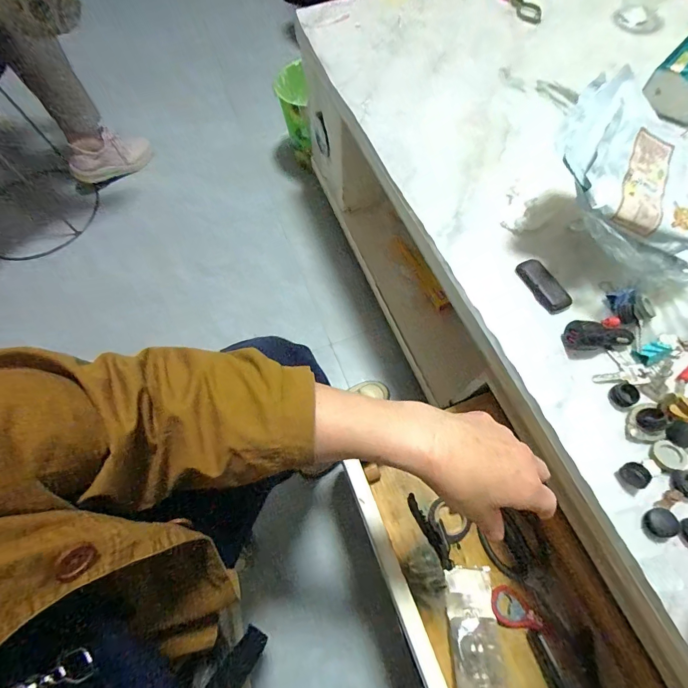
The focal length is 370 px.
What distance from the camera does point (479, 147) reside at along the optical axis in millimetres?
574

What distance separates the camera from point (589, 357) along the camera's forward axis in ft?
1.396

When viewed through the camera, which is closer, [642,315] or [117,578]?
[117,578]

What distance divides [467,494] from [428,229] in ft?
1.198

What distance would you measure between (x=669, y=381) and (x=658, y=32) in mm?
717

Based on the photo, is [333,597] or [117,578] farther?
[333,597]

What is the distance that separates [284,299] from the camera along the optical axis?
3.346ft

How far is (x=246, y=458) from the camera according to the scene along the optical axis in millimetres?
270

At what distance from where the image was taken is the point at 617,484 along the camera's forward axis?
1.215 ft

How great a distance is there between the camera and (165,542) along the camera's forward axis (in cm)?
22.9

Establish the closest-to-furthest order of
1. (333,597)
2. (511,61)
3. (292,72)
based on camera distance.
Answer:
(511,61) < (333,597) < (292,72)

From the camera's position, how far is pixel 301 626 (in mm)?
725

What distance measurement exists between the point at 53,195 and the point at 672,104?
1.460m

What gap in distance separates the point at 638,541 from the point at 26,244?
144.2cm

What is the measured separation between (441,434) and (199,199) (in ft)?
3.701

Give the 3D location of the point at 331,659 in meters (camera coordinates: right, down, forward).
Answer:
(-0.023, 0.594, 0.702)

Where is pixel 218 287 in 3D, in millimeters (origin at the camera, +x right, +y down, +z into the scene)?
(-356, -159, 1053)

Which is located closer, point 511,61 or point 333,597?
point 511,61

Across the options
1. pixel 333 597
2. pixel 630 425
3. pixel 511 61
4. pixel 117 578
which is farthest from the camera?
pixel 333 597

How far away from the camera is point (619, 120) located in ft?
1.301

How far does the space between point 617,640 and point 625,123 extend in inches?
25.01

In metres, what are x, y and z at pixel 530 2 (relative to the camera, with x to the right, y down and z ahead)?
(0.359, -0.656, 0.717)

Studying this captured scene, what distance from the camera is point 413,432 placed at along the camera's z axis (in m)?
0.258
